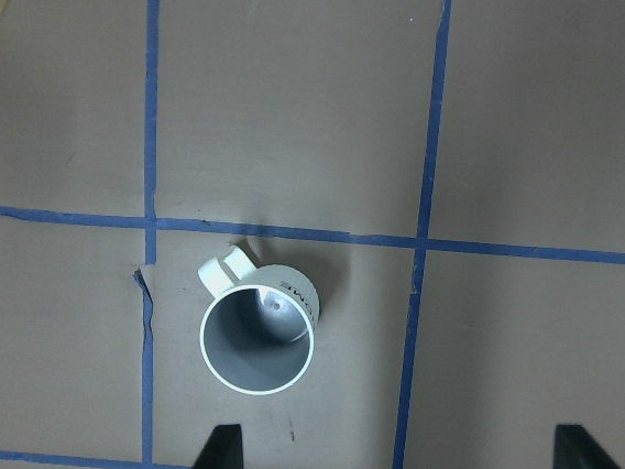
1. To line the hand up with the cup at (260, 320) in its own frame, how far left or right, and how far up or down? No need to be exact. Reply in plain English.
Shift 101 millimeters left and 38 millimeters down.
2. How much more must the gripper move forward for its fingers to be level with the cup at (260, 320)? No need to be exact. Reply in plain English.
302 millimeters or so.
